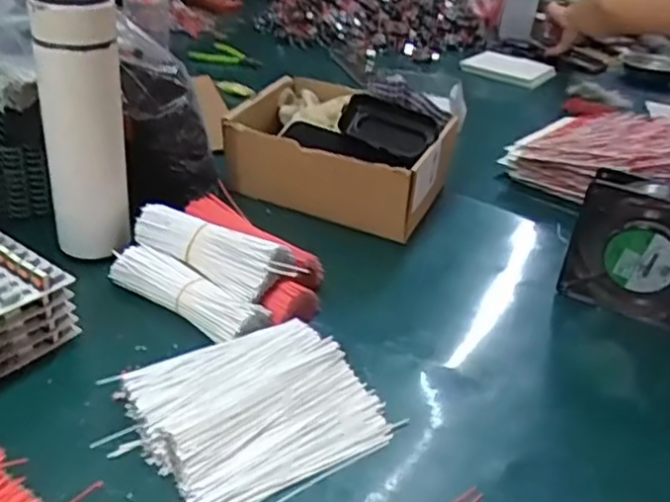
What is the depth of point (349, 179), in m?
0.704
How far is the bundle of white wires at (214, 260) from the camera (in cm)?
57.6
